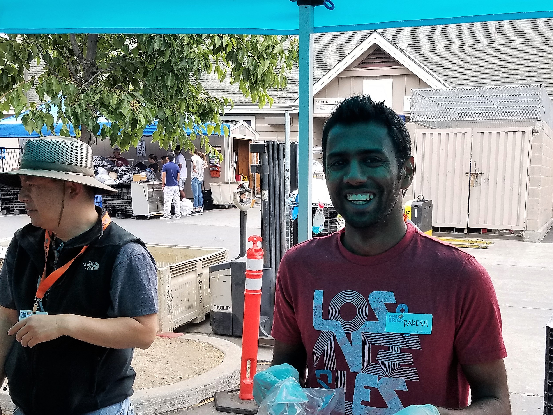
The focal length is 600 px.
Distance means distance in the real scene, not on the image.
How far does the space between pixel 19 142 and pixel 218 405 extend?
19.6m

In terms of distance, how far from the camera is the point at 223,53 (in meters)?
6.68

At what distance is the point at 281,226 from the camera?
659cm

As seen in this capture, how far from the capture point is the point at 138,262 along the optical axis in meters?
2.62

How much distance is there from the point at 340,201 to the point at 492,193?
47.9 ft

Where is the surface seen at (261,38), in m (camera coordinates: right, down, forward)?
(-0.15, -1.89, 6.92)

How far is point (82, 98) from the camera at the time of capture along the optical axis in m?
5.79

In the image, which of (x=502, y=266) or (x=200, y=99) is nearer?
(x=200, y=99)

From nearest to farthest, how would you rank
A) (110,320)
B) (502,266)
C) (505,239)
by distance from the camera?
(110,320) < (502,266) < (505,239)

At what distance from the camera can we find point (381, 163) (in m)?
1.74

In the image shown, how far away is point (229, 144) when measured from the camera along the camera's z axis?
2367 centimetres

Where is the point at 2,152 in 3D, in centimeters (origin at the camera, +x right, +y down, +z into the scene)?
(-903, -178, 2122)

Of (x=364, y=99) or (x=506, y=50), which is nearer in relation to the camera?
(x=364, y=99)

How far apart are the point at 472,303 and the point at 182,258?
6.51 meters

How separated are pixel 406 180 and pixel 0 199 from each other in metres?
22.0

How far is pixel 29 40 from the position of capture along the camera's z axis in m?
6.21

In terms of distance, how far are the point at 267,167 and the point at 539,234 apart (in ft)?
36.1

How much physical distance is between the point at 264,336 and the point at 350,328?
15.9 ft

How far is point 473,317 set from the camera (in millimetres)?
1639

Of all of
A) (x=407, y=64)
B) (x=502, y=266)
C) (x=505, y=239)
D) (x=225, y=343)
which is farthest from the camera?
(x=407, y=64)

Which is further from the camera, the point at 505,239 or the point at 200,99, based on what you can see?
the point at 505,239

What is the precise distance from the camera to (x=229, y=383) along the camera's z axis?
5.69 metres

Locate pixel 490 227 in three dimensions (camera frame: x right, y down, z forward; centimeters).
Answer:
(569, 54, 1552)
